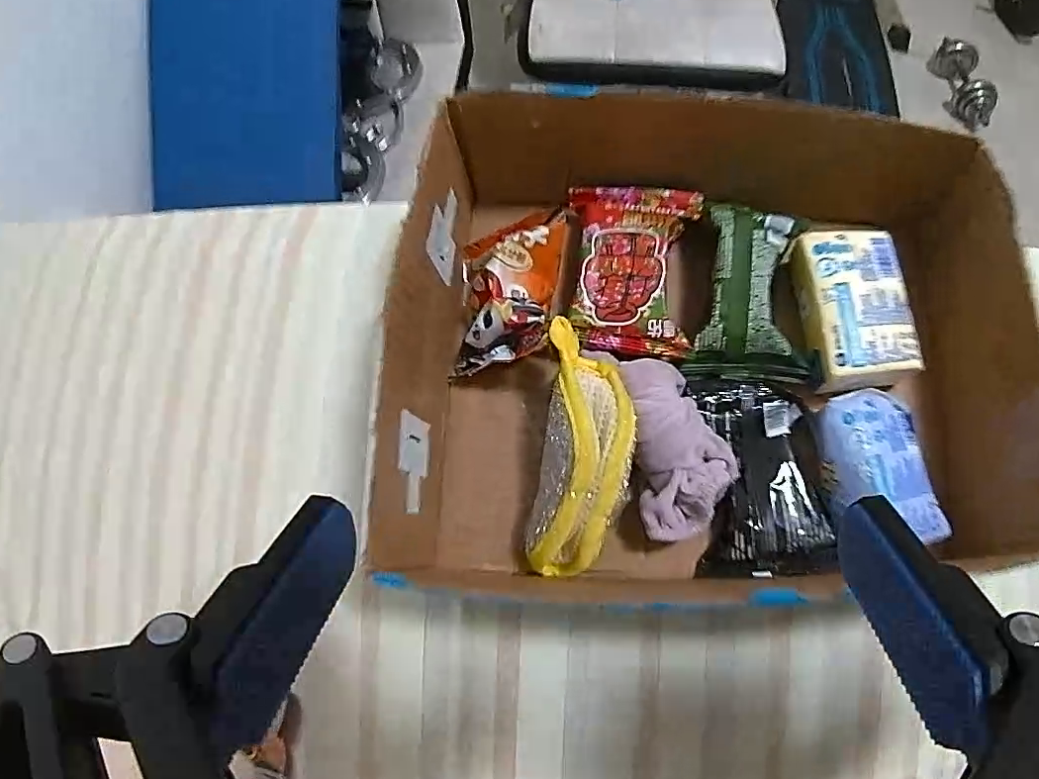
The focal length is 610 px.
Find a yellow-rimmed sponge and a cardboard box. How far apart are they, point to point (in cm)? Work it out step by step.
Yellow-rimmed sponge: at (579, 463), depth ≈ 27.3 cm
Cardboard box: at (1015, 345), depth ≈ 27.2 cm
Offset across the image ≈ 24.0 cm
Depth offset = 27.3 - 27.2 = 0.1 cm
Total distance = sqrt(offset across the image^2 + depth offset^2) = sqrt(24.0^2 + 0.1^2) = 24.0 cm
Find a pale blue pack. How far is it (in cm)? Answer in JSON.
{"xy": [876, 455], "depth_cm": 28.9}
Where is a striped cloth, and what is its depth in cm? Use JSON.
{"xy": [144, 396], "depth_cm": 34.2}
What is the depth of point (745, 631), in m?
0.30
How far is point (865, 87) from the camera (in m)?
1.17
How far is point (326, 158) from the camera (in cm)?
69.1
